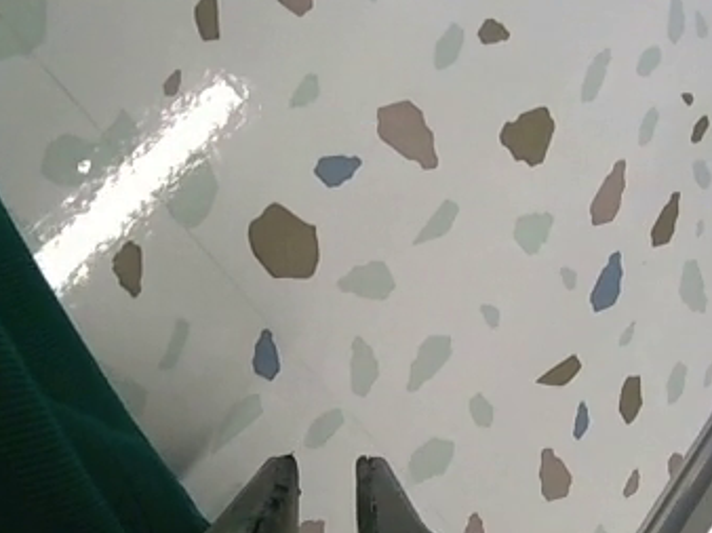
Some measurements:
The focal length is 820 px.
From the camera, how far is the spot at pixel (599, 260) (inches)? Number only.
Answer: 9.5
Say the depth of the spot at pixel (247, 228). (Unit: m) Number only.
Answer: 0.172
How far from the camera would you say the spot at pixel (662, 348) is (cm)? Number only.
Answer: 26.8
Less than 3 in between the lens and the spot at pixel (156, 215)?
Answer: no
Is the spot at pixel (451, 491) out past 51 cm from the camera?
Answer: no
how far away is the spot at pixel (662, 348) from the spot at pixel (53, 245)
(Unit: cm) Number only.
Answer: 19.8
